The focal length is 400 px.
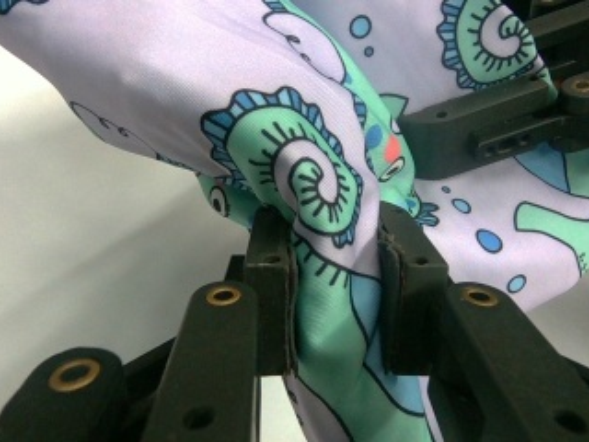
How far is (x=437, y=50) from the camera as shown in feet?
0.380

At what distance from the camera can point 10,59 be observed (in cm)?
26.3

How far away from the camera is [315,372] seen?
7.9cm

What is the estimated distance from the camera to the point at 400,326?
0.076 metres

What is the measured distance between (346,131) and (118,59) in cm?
4.4

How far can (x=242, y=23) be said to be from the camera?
0.251ft

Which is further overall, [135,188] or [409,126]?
[135,188]

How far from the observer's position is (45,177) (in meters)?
0.229

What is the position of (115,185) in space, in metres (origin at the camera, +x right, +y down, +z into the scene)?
(-0.109, -0.022, 0.241)

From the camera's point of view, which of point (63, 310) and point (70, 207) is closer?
point (63, 310)

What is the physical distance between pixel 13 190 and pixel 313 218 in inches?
8.56

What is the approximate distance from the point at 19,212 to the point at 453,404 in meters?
0.233

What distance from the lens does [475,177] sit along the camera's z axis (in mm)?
110

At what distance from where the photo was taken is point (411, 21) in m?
0.116

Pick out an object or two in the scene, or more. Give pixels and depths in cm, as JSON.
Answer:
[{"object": "cloth", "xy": [306, 174], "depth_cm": 7.2}]

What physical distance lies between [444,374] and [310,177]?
4.3cm

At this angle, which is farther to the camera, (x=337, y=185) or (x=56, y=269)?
(x=56, y=269)

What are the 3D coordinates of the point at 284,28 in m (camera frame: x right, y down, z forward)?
(-0.002, -0.040, 0.083)
